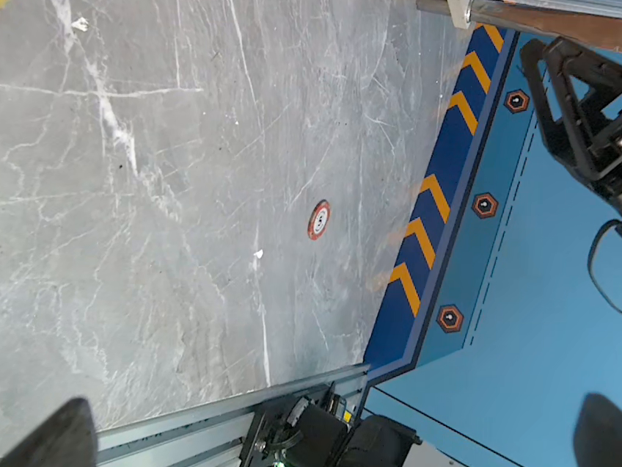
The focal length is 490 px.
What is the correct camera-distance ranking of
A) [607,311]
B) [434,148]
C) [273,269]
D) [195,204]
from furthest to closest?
1. [434,148]
2. [607,311]
3. [273,269]
4. [195,204]

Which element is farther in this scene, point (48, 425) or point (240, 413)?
point (240, 413)

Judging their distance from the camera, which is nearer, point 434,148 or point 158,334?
point 158,334

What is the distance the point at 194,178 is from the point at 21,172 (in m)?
0.115

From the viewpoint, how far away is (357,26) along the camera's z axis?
0.451 metres

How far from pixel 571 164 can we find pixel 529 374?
58.3 centimetres

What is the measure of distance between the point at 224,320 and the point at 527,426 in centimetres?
61.1

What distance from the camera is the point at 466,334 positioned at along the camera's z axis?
0.870m

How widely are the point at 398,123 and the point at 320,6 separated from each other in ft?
0.957

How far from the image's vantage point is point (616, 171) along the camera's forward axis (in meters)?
0.289

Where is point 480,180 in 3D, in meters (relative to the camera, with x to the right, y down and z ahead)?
(0.313, -0.096, 0.892)

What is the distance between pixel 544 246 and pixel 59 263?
30.79 inches

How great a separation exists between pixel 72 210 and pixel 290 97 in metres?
0.193

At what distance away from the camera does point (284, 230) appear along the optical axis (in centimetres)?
46.1

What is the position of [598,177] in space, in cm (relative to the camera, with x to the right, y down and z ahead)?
(17.1, -3.2, 28.2)

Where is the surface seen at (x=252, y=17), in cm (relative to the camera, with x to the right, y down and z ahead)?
(-3.9, -13.7, 31.7)

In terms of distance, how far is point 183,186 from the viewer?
12.61 inches

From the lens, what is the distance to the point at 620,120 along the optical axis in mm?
276

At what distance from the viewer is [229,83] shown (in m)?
0.322

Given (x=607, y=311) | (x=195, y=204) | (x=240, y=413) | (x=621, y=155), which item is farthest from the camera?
(x=607, y=311)

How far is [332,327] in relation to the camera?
2.194 ft

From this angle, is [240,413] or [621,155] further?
[240,413]

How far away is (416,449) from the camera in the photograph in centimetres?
55.8
